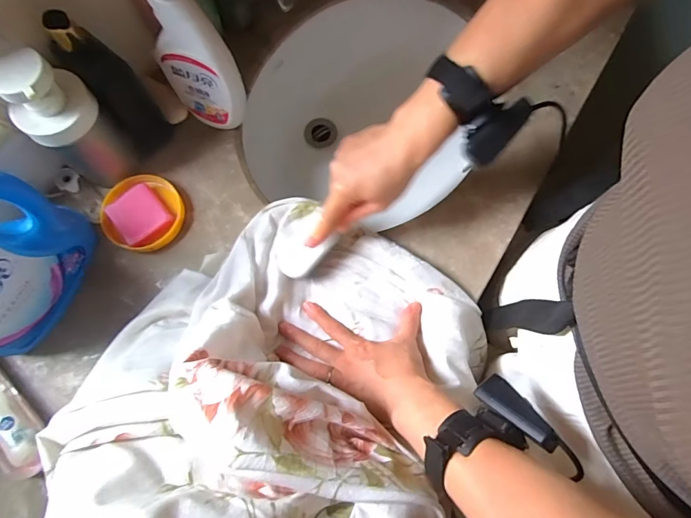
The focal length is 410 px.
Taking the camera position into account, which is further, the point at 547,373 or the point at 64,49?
the point at 64,49

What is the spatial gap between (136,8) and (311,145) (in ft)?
1.083

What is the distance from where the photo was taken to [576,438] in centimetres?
38.9

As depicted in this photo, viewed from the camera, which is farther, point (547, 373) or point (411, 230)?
point (411, 230)

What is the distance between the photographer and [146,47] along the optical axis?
55.9cm

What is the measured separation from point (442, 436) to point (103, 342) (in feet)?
1.342

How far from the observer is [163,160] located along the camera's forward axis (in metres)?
0.565

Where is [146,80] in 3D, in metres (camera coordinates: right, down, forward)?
(-0.276, -0.248, 0.575)

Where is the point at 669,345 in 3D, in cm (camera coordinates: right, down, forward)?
(14.8, 4.0, 19.0)

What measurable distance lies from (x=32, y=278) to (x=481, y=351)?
523mm

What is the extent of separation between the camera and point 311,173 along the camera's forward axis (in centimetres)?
76.0

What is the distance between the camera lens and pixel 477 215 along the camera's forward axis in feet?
1.787

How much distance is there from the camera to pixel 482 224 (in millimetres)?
543

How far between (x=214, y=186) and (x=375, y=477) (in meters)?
0.400

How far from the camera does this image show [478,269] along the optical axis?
0.525 m

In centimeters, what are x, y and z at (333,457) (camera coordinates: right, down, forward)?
(-1.0, 17.1, 35.7)

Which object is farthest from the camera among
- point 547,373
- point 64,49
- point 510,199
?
point 510,199

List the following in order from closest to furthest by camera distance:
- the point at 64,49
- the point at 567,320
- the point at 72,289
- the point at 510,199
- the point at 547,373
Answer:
the point at 567,320, the point at 547,373, the point at 64,49, the point at 72,289, the point at 510,199

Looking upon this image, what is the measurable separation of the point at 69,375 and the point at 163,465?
0.670 ft

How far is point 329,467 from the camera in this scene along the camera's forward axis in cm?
34.5

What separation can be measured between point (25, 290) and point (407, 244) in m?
0.431

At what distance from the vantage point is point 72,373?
0.491 metres

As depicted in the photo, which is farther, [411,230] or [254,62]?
[254,62]
